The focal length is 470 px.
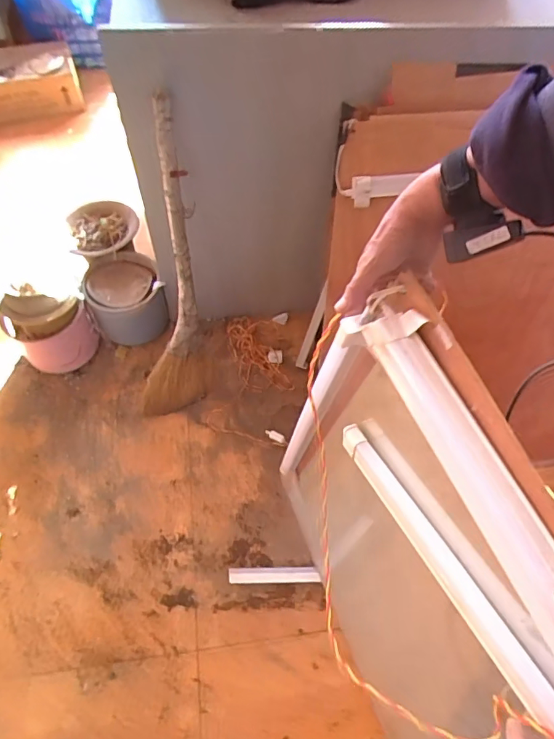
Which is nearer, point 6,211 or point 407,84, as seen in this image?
point 407,84

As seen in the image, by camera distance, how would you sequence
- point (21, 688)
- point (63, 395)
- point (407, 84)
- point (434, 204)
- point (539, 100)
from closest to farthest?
point (539, 100), point (434, 204), point (407, 84), point (21, 688), point (63, 395)

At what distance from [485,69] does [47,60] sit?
1.490 metres

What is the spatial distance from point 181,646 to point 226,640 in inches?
3.72

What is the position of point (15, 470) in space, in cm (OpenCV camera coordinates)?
(-64.1, 24.8, 115.7)

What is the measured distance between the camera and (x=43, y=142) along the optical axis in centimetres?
173.6

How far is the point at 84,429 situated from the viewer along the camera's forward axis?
1.200 m

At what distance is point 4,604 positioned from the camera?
3.363ft

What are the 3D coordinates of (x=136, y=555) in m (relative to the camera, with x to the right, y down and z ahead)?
(-0.326, 0.431, 1.093)

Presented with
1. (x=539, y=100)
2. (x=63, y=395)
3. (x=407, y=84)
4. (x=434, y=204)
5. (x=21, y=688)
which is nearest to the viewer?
(x=539, y=100)

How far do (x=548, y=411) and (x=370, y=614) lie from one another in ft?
2.217

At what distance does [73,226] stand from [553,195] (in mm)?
1244

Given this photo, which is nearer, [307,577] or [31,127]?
[307,577]

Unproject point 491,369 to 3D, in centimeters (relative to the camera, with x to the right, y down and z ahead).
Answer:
(50.1, 0.1, 110.0)

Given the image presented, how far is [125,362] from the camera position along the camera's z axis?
1.307 meters

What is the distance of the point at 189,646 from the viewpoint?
101.0 cm

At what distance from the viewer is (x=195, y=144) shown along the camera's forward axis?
3.251 feet

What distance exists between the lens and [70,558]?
3.530ft

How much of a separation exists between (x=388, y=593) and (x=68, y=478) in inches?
31.71

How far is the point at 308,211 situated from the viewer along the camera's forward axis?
1273 mm

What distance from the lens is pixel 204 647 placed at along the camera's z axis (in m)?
1.014

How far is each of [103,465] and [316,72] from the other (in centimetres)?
97.4

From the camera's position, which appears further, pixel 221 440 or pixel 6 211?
pixel 6 211
